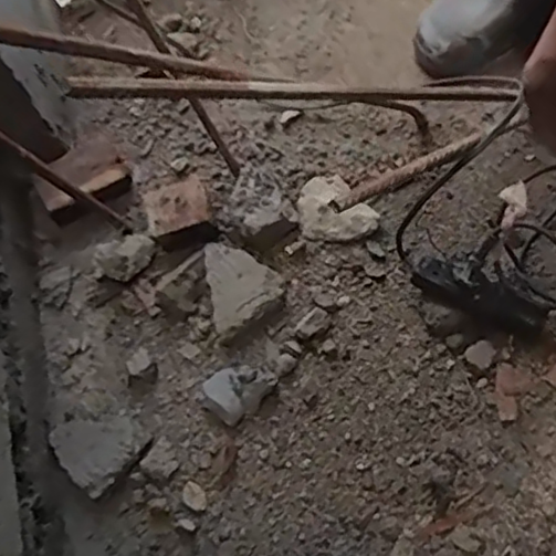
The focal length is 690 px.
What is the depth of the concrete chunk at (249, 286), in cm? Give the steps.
Opposite edges: (223, 243), (223, 341)
Physical span ~ 10.9 cm
Span in pixels = 341 - 243 = 98 px
Distance from the camera = focal length * physical span / span in pixels = 690 * 10.9 / 98 = 76.7 cm
